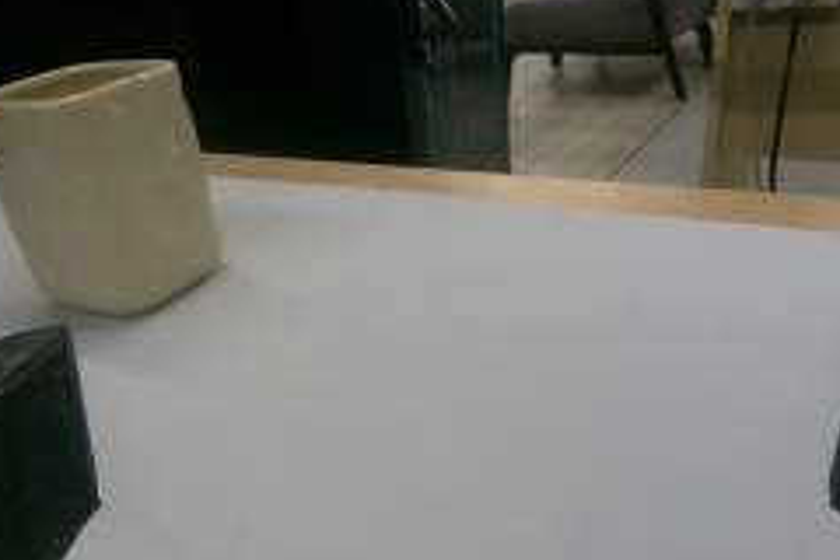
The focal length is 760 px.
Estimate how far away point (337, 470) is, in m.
0.266
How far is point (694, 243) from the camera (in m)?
0.384
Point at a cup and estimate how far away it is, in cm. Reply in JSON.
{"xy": [82, 131], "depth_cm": 33.0}
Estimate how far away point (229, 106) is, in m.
1.509
